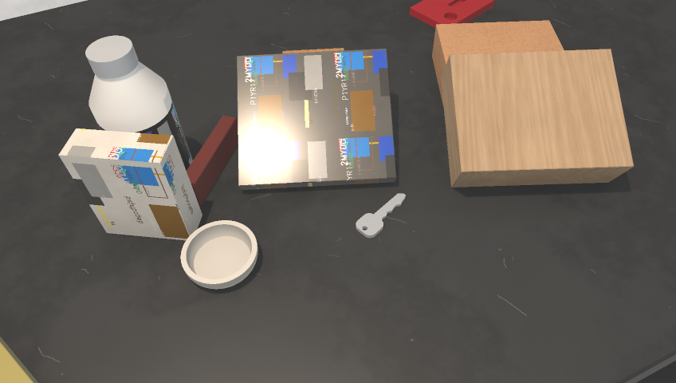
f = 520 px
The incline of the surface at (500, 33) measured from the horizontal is 0°.
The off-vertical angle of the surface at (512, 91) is 66°.
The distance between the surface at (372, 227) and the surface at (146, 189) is 0.16 m.
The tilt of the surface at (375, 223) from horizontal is 0°.
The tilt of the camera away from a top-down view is 40°.
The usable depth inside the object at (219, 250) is 0.01 m.
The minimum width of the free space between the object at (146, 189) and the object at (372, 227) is 0.12 m.
